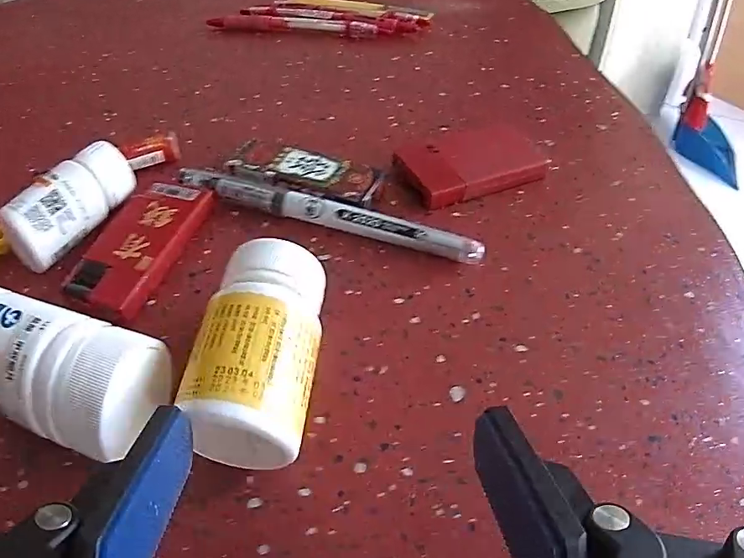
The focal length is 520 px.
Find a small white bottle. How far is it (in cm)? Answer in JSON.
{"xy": [245, 388], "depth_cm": 12.5}
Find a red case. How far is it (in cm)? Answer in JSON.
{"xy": [460, 165], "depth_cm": 21.8}
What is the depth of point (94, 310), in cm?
17.7
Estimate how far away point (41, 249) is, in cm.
18.1
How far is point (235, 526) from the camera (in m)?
0.132
